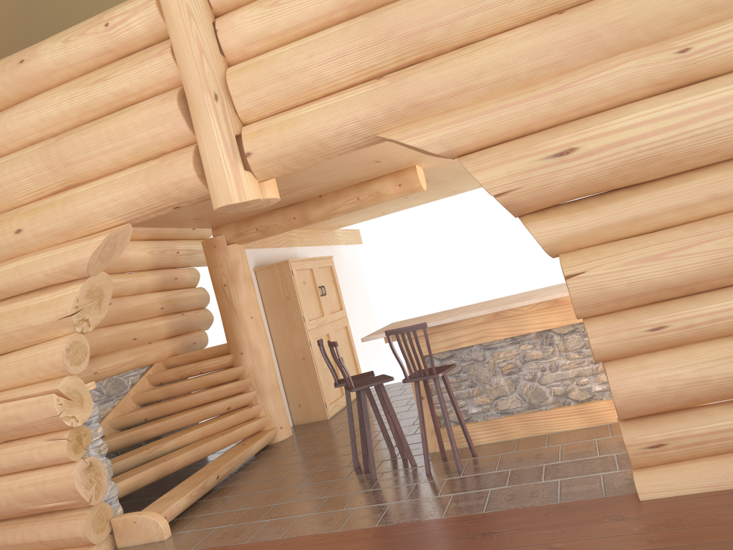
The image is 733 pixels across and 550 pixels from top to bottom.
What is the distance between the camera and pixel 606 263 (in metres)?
4.07

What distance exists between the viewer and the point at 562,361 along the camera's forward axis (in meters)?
5.90

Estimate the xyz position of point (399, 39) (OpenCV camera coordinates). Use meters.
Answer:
(0.23, -1.64, 4.43)

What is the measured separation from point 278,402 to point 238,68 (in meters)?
5.15

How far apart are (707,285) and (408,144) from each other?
7.02ft

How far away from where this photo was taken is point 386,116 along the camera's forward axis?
14.7 feet

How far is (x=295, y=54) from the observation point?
4.64 metres

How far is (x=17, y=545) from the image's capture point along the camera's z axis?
573cm

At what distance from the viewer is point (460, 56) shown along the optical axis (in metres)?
4.31

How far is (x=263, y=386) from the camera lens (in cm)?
865

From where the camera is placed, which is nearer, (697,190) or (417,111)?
(697,190)

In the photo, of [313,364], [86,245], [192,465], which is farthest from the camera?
[313,364]

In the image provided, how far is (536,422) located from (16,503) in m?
4.76

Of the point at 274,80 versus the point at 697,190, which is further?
the point at 274,80

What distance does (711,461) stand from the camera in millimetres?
3974

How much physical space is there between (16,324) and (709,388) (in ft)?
18.2

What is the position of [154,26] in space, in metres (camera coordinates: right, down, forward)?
(-1.69, -1.98, 5.08)

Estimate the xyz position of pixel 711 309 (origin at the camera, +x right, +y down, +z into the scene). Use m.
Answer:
(2.13, 0.21, 3.92)

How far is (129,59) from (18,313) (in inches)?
96.9

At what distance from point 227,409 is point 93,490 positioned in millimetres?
2845

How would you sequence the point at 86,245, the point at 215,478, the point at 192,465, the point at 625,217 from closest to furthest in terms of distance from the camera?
the point at 625,217, the point at 86,245, the point at 215,478, the point at 192,465

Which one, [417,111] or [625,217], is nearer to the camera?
[625,217]

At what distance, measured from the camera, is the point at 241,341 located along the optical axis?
28.3 ft
